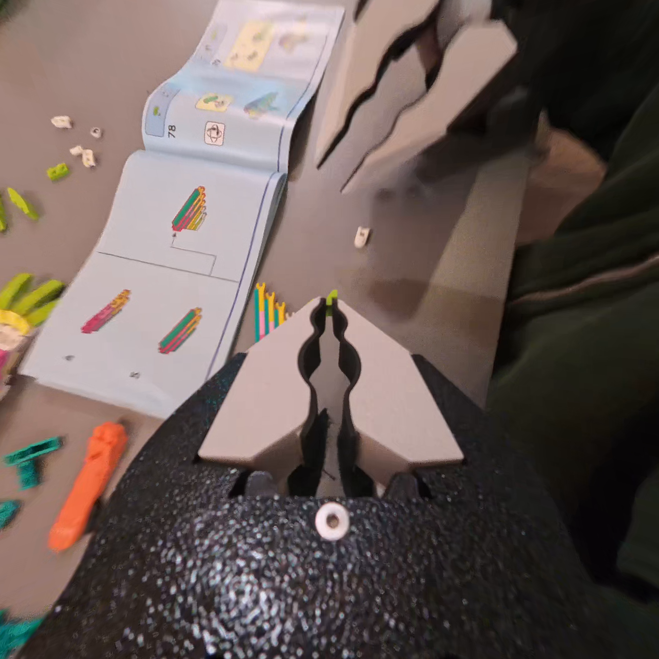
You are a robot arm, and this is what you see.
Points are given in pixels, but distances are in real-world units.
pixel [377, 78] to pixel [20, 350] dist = 28.7 centimeters
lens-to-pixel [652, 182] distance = 13.5 centimeters
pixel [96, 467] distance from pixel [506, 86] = 30.7 centimeters
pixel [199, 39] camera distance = 26.2 centimeters
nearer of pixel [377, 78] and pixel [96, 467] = pixel [377, 78]
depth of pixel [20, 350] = 19.4 centimeters
